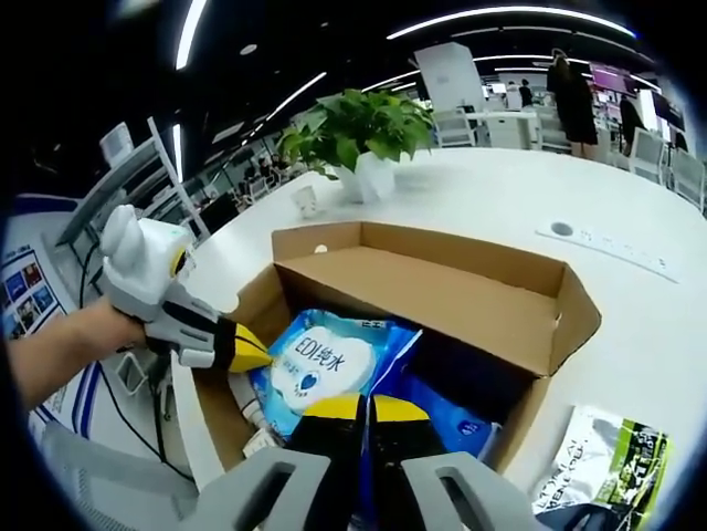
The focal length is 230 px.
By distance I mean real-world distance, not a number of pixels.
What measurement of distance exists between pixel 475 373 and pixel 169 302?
25.7 cm

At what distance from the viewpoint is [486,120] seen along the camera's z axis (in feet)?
6.564

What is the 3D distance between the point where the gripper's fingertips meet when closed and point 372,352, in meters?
0.028

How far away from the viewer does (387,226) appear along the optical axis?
0.328 m

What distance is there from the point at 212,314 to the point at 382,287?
0.171m

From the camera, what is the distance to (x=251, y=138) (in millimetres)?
4659

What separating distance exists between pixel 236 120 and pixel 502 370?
6.221m

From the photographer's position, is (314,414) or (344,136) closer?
(314,414)

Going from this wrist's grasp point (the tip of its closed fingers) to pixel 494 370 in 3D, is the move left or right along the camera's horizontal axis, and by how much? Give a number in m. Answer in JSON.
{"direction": "right", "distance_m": 0.059}

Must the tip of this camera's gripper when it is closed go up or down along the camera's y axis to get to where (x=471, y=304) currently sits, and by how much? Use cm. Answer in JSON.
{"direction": "up", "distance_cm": 4.0}

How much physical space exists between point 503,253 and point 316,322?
0.676 ft

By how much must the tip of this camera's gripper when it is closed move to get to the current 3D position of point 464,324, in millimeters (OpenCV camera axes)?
(51, -30, 7)

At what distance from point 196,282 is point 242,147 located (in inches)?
231.50

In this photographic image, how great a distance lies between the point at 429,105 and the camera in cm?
402.9

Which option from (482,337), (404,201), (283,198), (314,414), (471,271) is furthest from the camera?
(283,198)

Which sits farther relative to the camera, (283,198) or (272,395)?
(283,198)

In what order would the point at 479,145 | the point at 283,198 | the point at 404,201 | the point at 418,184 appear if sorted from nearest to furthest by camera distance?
the point at 404,201 < the point at 418,184 < the point at 283,198 < the point at 479,145

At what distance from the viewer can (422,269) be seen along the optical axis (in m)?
0.256

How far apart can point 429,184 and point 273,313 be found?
1.630ft

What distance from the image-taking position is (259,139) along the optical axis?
4773 millimetres

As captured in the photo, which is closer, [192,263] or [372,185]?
[372,185]

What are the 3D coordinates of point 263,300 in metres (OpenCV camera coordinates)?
(-0.126, 0.020, 0.275)

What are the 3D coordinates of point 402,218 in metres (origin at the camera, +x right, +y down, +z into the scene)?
(0.077, -0.131, 0.449)

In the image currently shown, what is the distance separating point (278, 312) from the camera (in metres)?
0.296

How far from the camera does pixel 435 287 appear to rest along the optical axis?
20.2 centimetres

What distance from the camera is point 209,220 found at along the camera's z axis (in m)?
2.052

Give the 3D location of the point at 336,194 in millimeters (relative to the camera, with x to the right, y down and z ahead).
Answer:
(-97, -314, 768)
